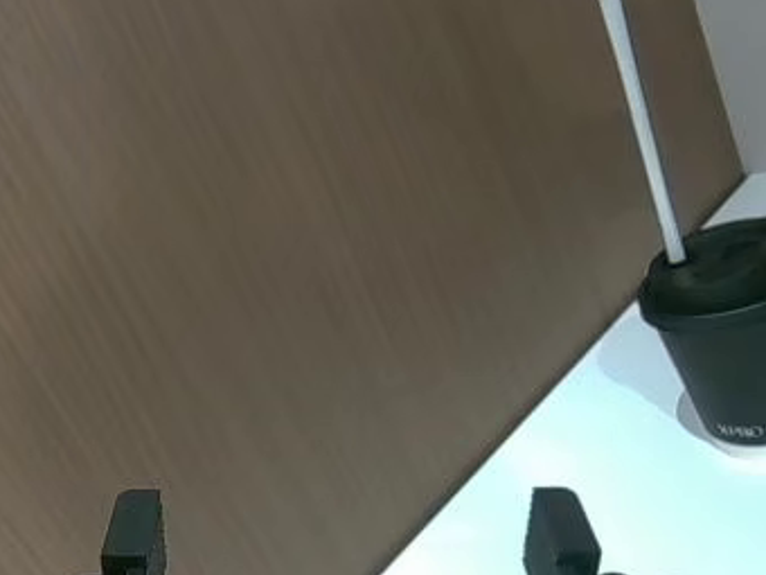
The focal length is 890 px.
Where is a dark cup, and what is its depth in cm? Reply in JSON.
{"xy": [737, 314], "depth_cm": 40.5}
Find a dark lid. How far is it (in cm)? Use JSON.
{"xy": [744, 262], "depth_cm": 40.7}
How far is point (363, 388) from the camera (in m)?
0.501
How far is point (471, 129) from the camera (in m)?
0.558
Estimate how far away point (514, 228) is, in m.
0.584
